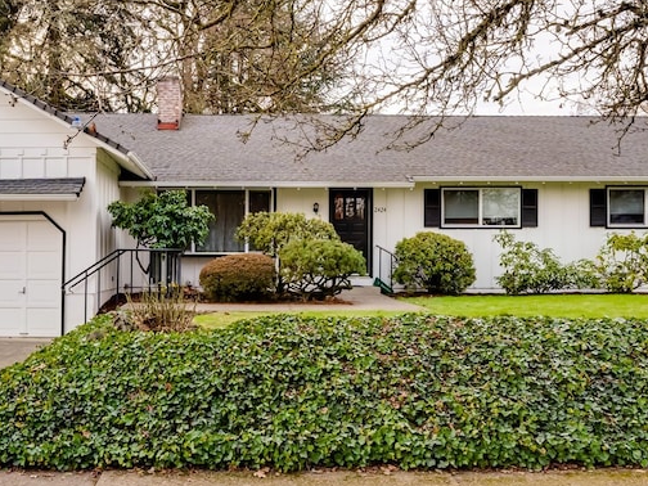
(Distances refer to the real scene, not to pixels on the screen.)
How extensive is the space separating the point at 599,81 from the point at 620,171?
10.6 m

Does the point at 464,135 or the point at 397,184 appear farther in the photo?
the point at 464,135

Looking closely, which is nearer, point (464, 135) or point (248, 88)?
point (248, 88)

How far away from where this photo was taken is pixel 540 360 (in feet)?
19.9

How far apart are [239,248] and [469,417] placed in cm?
1122

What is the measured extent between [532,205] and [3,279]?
1221 cm

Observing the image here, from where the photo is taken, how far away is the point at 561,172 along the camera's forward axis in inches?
651

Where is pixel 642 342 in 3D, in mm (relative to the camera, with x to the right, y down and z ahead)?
(2923, 966, 6594)

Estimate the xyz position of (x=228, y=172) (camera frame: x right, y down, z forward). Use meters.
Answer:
(-2.34, -1.65, 15.53)

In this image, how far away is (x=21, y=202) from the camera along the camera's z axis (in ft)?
34.9

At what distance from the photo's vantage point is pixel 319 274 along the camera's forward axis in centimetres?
1260

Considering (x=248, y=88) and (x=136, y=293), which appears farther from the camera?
(x=136, y=293)

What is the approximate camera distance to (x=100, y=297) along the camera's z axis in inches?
462

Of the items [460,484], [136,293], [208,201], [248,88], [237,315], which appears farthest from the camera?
[208,201]

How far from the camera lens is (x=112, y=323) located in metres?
7.87

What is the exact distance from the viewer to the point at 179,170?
15.5 m

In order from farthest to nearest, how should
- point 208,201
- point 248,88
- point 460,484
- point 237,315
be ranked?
point 208,201, point 237,315, point 248,88, point 460,484

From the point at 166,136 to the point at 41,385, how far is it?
13463mm

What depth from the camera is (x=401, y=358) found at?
5.91 metres

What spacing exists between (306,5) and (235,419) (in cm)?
359

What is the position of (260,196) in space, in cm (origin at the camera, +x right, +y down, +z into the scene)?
(-163, -113, 1613)

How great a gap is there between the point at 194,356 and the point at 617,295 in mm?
12259

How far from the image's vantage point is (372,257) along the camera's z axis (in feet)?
53.3
